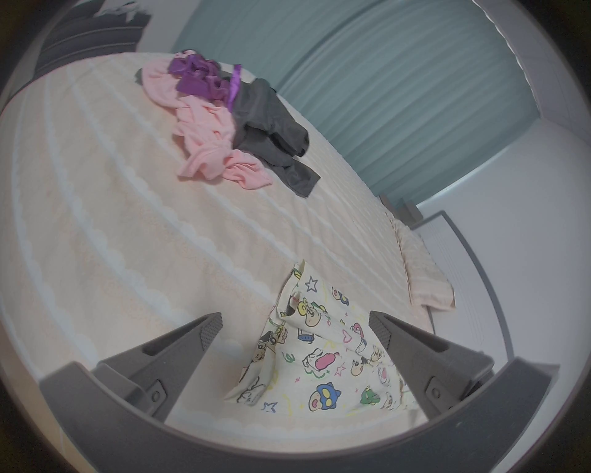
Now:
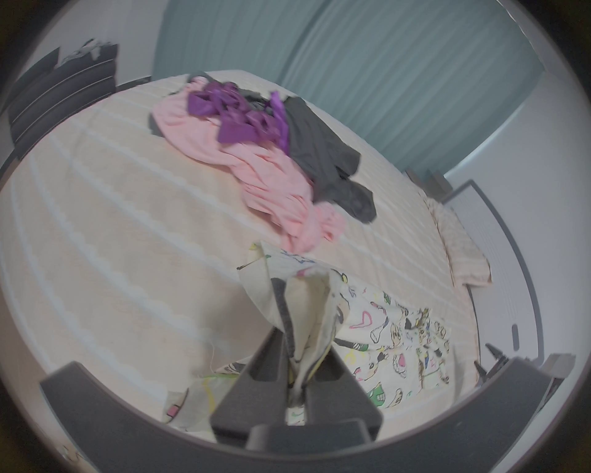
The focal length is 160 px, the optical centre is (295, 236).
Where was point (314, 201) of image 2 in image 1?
[236, 146]
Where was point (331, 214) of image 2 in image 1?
[252, 164]
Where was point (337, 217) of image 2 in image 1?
[262, 173]
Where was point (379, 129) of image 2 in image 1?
[359, 150]
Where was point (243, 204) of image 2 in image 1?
[169, 132]
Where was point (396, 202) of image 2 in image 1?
[353, 204]
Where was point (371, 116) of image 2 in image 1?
[354, 136]
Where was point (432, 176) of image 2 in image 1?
[405, 204]
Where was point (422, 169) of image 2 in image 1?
[396, 197]
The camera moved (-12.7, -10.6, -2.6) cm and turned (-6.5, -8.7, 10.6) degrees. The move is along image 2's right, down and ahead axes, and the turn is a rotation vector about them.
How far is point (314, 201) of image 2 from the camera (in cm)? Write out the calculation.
Match in image 1: (236, 146)
Lens distortion: too large to triangulate
Estimated depth ≈ 25.9 cm
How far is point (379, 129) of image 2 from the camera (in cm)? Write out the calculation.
Match in image 1: (359, 150)
Lens distortion: too large to triangulate
Estimated depth ≈ 113.3 cm
